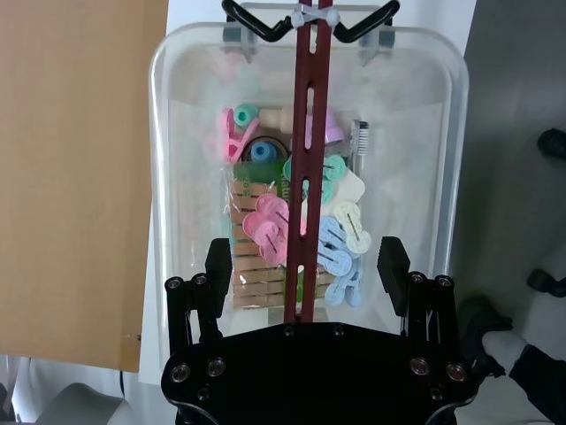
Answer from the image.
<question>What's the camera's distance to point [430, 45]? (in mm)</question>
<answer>213 mm</answer>
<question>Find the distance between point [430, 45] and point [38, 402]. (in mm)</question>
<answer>768 mm</answer>
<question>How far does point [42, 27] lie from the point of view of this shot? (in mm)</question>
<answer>376 mm</answer>
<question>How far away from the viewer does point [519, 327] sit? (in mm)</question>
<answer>1164 mm</answer>
